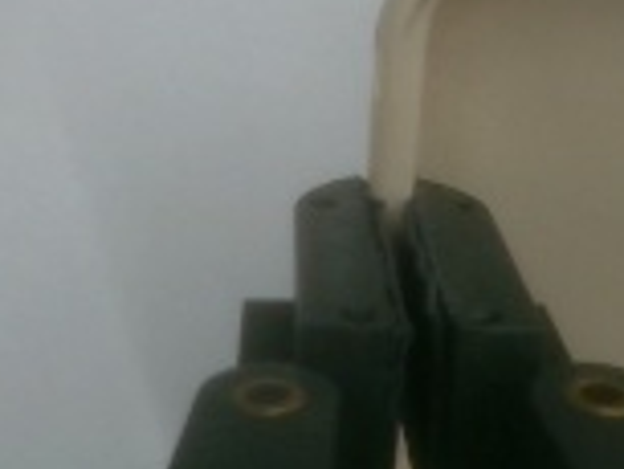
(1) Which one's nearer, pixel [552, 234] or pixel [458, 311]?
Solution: Pixel [458, 311].
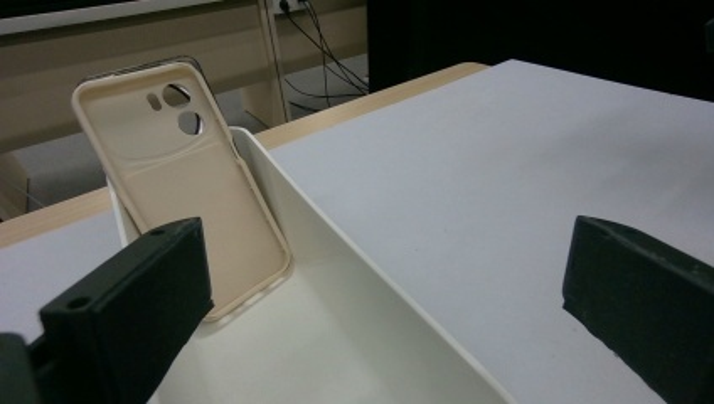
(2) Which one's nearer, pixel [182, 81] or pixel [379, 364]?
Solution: Pixel [379, 364].
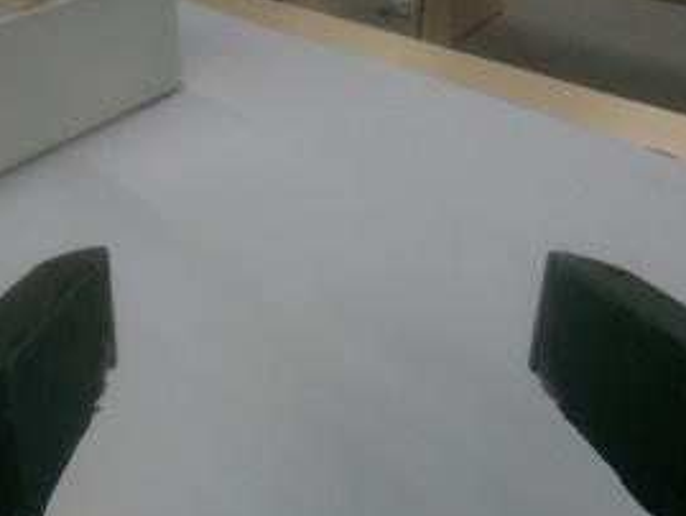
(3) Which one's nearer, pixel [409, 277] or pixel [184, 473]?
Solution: Pixel [184, 473].
